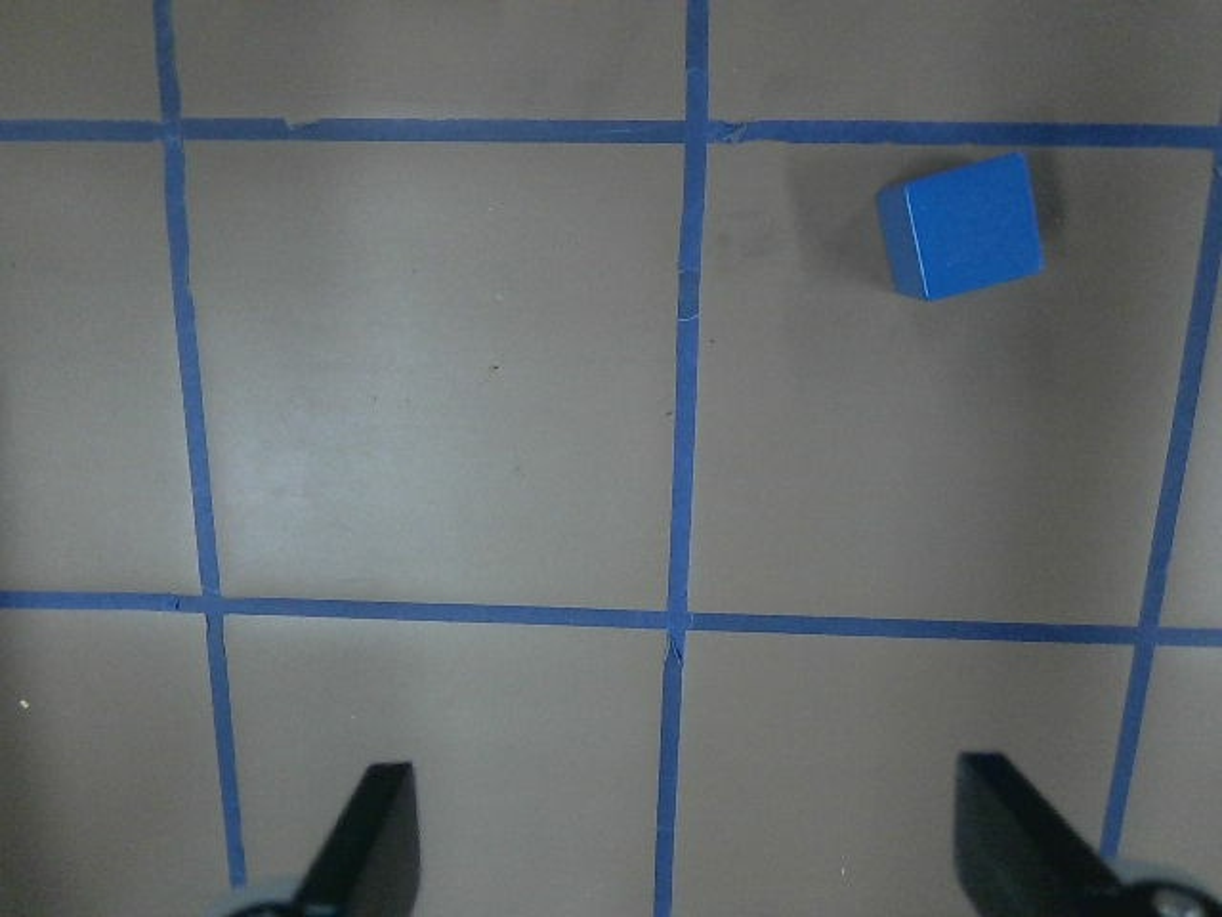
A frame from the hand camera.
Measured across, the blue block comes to 6 cm.
